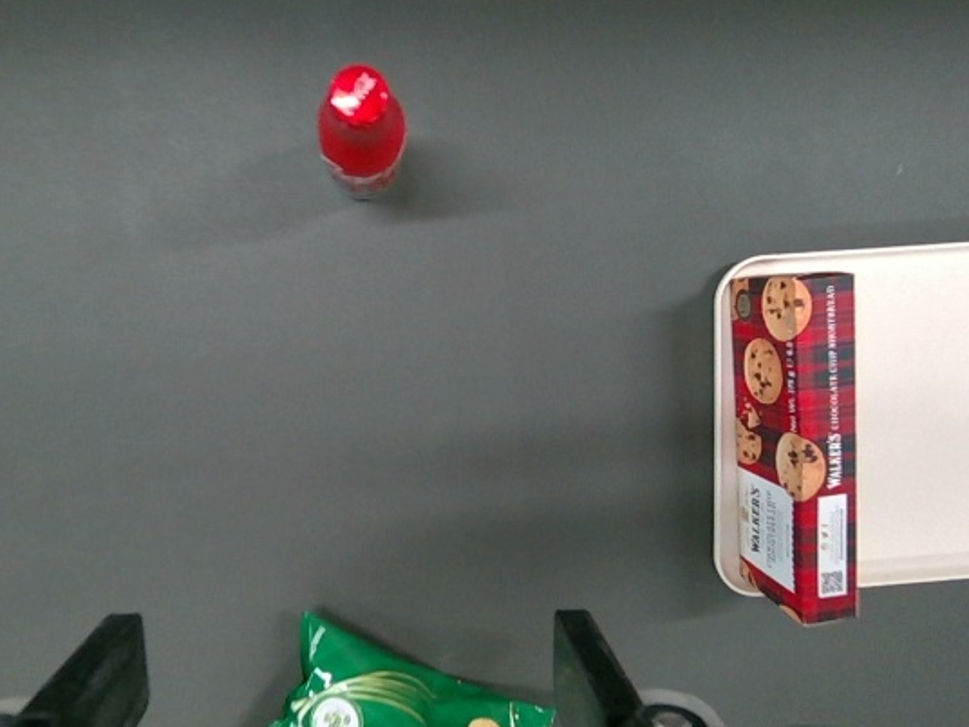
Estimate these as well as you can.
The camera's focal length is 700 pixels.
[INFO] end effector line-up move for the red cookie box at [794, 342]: 26.6 cm right, 3.5 cm up
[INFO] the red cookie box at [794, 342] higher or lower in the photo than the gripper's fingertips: higher
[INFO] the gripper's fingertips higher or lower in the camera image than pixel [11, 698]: higher
